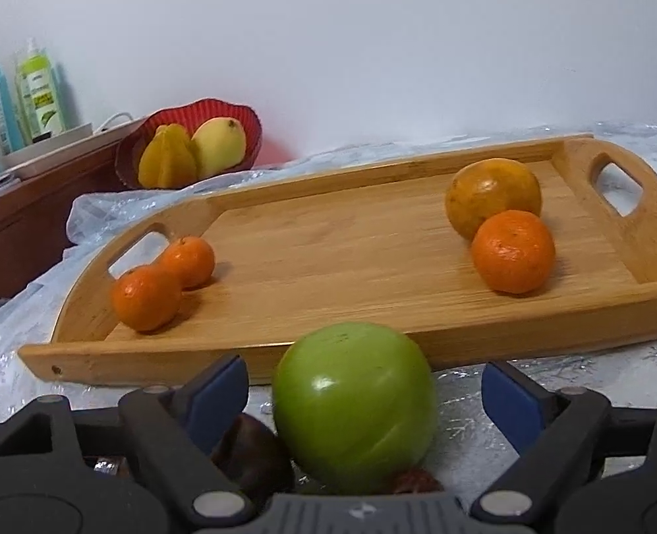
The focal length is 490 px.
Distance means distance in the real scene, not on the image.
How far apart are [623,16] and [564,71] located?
0.134 m

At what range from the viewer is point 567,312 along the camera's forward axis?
17.0 centimetres

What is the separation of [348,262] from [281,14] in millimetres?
562

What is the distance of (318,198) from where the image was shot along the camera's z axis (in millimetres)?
425

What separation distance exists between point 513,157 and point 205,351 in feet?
0.983

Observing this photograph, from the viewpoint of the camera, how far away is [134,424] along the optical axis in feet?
0.269

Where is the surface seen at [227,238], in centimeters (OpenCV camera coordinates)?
(-8.1, -2.2, 38.8)

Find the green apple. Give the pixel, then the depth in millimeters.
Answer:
[354, 405], 144 millimeters

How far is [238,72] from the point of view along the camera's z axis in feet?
2.471

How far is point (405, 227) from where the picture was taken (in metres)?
0.324

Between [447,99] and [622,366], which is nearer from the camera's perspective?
[622,366]

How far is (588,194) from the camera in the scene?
0.285 m

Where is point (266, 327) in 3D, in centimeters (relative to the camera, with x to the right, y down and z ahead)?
(-3.2, 3.2, 25.4)

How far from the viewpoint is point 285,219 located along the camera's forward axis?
15.47 inches

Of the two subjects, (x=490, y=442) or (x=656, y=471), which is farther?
(x=490, y=442)

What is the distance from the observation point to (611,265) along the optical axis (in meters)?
0.217

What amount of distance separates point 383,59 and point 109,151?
43.3 cm

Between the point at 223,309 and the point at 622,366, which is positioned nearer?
the point at 622,366
